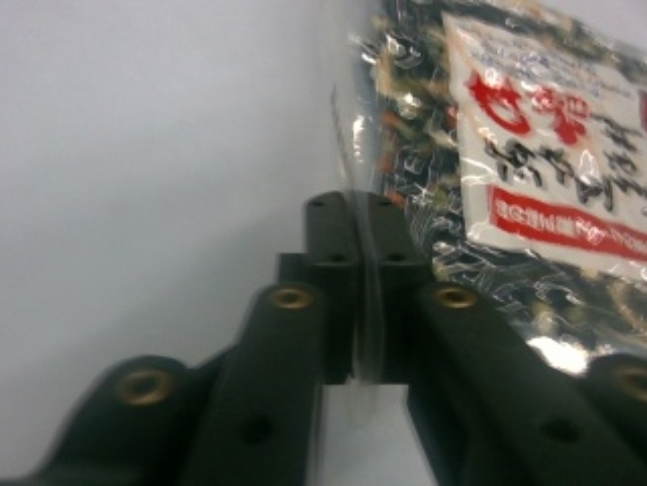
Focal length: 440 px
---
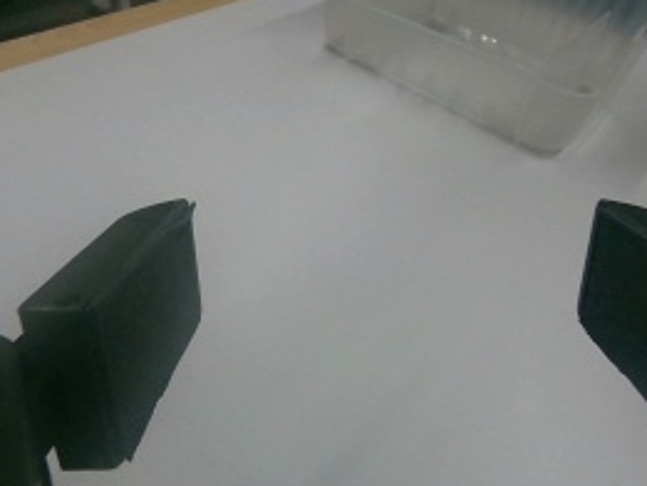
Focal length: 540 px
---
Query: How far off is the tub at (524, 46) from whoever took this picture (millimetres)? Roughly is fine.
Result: 455
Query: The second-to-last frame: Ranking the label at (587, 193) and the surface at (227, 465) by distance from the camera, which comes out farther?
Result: label at (587, 193)
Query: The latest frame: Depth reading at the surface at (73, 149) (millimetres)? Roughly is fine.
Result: 319
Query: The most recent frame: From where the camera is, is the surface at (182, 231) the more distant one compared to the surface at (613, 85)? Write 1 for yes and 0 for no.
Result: 0
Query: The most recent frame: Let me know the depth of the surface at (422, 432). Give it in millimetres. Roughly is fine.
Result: 215
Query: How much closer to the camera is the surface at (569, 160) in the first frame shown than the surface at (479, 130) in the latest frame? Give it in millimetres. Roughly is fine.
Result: 245
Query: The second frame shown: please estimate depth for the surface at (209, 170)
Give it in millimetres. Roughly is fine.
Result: 318
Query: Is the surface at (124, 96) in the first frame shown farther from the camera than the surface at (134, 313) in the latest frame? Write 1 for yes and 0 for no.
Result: 1
